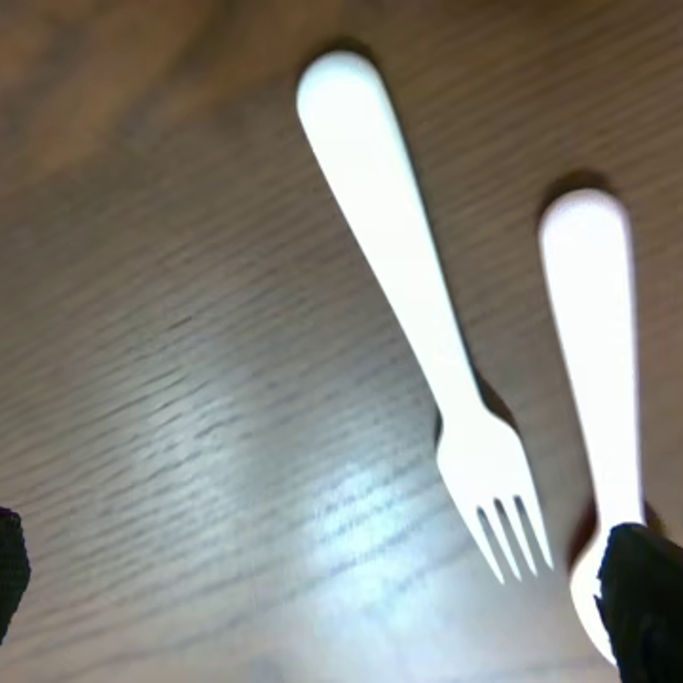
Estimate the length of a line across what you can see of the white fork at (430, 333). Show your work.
True span ≈ 14.8 cm
Edges: (324, 57), (501, 516)
Span in pixels = √((501 − 324)² + (516 − 57)²) = 492 px
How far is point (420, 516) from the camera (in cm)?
20.3
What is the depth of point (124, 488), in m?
0.204
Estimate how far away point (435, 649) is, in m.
0.222
